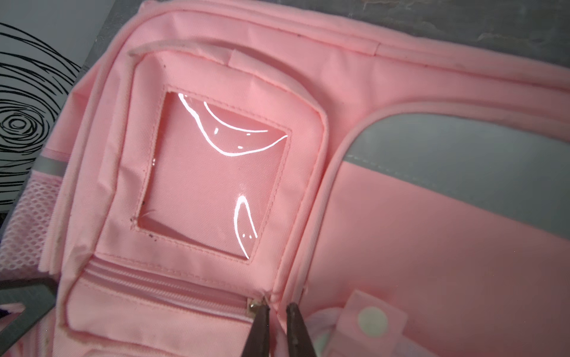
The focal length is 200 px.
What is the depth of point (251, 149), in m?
0.106
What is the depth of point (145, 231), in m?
0.112
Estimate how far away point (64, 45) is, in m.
0.316
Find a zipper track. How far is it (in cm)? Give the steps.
Location: (206, 300)
Endpoints: (84, 269), (247, 311)
Size in pixels = sqrt((247 - 84)**2 + (311 - 269)**2) = 168 px
Real size ~ 9.5 cm
Depth = focal length * real size / size in pixels = 200 * 9.5 / 168 = 11.3 cm
